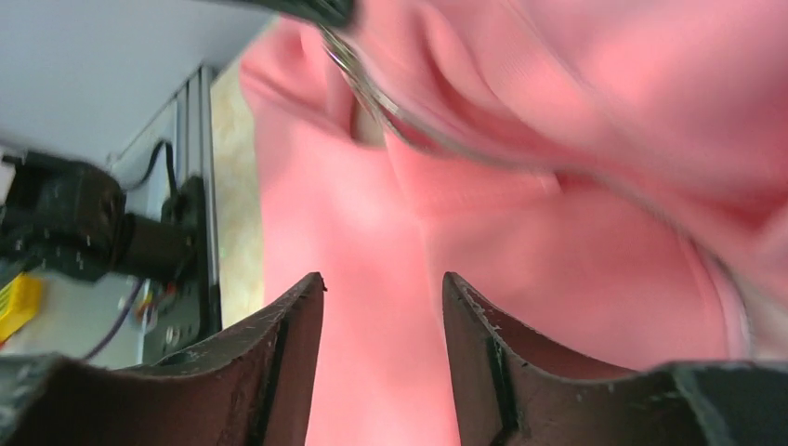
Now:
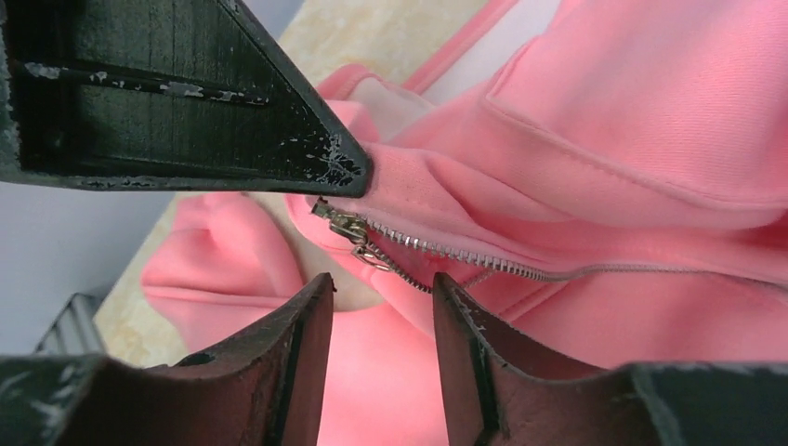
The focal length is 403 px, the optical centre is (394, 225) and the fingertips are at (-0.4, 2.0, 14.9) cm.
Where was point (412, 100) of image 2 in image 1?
out of view
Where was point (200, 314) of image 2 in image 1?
[266, 111]
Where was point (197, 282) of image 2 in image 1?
[278, 82]
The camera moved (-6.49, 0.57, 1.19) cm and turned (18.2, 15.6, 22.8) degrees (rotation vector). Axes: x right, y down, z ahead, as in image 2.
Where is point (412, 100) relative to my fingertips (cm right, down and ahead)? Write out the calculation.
Match in image 1: out of view, so can't triangulate
Depth ≈ 29.9 cm
Right of the camera = (x - centre x) * depth / focal length = (412 - 394) * 29.9 / 403 = 1.3 cm
Down from the camera = (y - centre y) * depth / focal length = (100 - 225) * 29.9 / 403 = -9.3 cm
Offset = (right, down, depth) - fingertips = (1.3, -9.3, 29.9) - (-0.4, 2.0, 14.9) = (1.7, -11.3, 15.0) cm
Between the fingers? no
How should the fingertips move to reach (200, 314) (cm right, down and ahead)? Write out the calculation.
Match in image 1: (266, 111)
Lens distortion: small
Corrected for the turn = (266, 111) rotated by (-18.2, -15.6, -22.8) degrees = (122, 322)
Shift in x = 122 - 200 = -78 px
Pixels from centre = 122 - 394 = -272 px
Depth = (focal length * move right - pixels from centre * move ahead) / shift = (403 * (-6.49) - (-272) * 1.19) / (-78) = (-2615.47 - (-323.68)) / (-78) = -2291.79 / (-78) = 29.4 cm
Right of the camera = (x - centre x) * depth / focal length = (200 - 394) * 29.4 / 403 = -14.2 cm
Down from the camera = (y - centre y) * depth / focal length = (314 - 225) * 29.4 / 403 = 6.5 cm
Offset = (right, down, depth) - fingertips = (-14.2, 6.5, 29.4) - (-0.4, 2.0, 14.9) = (-13.8, 4.5, 14.5) cm
Between the fingers? no
